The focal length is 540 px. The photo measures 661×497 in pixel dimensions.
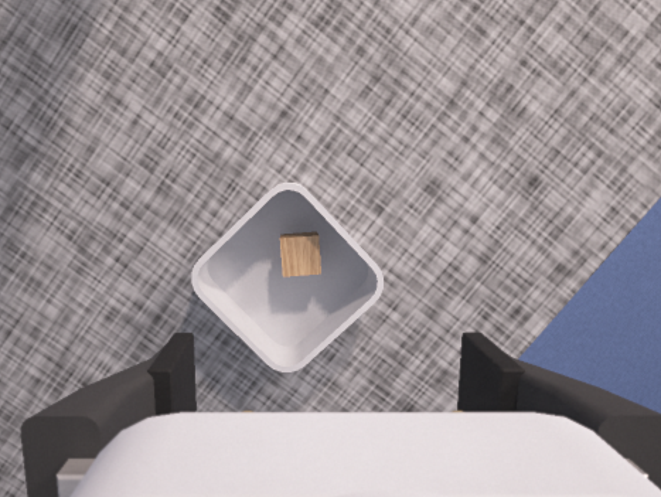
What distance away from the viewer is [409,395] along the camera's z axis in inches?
19.03

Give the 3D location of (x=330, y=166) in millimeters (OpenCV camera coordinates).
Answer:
(-1, -67, 450)

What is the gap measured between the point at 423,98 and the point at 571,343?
1091 millimetres

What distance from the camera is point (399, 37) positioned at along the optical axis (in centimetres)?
44.1

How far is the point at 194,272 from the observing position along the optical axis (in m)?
0.400

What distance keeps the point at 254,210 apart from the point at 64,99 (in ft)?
0.608

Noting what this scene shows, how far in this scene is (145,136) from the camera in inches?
17.13

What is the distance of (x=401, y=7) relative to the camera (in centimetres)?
43.8

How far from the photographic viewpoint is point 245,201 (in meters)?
0.449

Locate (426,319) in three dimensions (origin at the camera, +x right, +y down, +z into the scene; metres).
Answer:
(0.083, 0.062, 0.475)

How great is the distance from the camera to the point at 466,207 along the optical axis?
0.464 metres

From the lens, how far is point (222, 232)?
1.478ft
